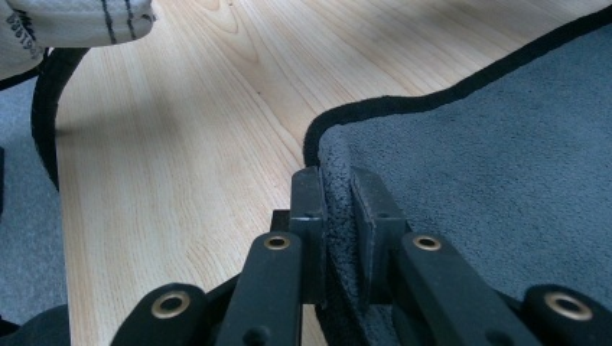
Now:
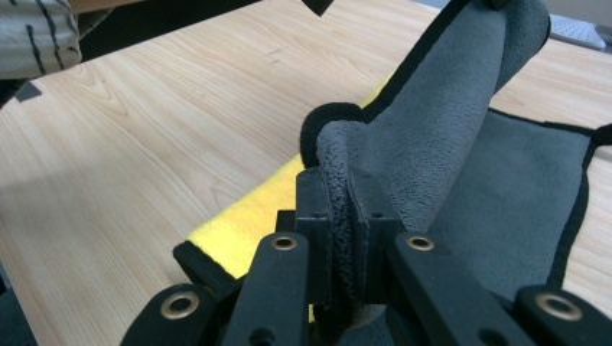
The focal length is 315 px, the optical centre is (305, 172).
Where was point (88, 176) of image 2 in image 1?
[195, 165]
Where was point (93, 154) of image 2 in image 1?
[205, 126]
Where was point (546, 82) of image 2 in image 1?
out of view
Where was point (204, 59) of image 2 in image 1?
out of view
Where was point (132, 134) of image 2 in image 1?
[262, 98]
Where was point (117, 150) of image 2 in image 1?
[239, 124]
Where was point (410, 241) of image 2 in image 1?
on the gripper
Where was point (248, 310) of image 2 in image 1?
on the gripper
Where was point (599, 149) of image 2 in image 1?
out of view
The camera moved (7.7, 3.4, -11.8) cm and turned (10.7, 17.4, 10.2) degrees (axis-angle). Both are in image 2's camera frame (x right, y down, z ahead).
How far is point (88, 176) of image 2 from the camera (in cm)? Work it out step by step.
Match in image 1: (195, 165)
Lens distortion: small
Corrected for the turn = (195, 165) rotated by (-10.7, -17.4, -10.2) degrees = (73, 262)
Disparity in y = 262 − 176 = 86 px
Pixels from centre = 262 − 172 = 90 px
Depth = (focal length × move down − pixels from centre × move ahead) / disparity = (315 × 3.4 − 90 × (-11.8)) / 86 = (1071 − (-1062)) / 86 = 2133 / 86 = 24.8 cm
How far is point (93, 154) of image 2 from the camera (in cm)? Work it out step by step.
Match in image 1: (205, 126)
Lens distortion: small
Corrected for the turn = (205, 126) rotated by (-10.7, -17.4, -10.2) degrees = (83, 214)
Disparity in y = 214 − 154 = 60 px
Pixels from centre = 214 − 172 = 42 px
Depth = (focal length × move down − pixels from centre × move ahead) / disparity = (315 × 3.4 − 42 × (-11.8)) / 60 = (1071 − (-495.6)) / 60 = 1566.6 / 60 = 26.1 cm
